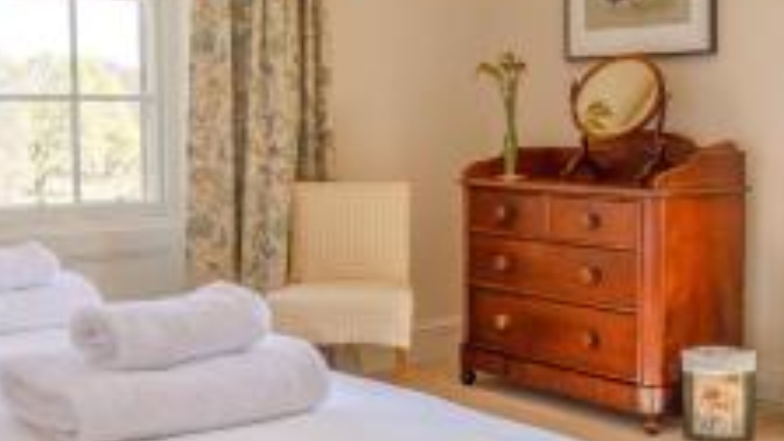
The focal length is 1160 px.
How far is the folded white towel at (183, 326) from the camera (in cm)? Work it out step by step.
Endpoints: (73, 347), (270, 311)
Physical size ~ 28.4 cm
Apparent size = sqrt((270 - 73)**2 + (347 - 311)**2) = 200 px
Depth = focal length * physical size / apparent size = 1160 * 28.4 / 200 = 164.7 cm
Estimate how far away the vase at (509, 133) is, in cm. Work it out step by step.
Endpoints: (510, 96), (510, 179)
Physical size ~ 33.9 cm
Apparent size = 179 - 96 = 83 px
Depth = focal length * physical size / apparent size = 1160 * 33.9 / 83 = 473.8 cm
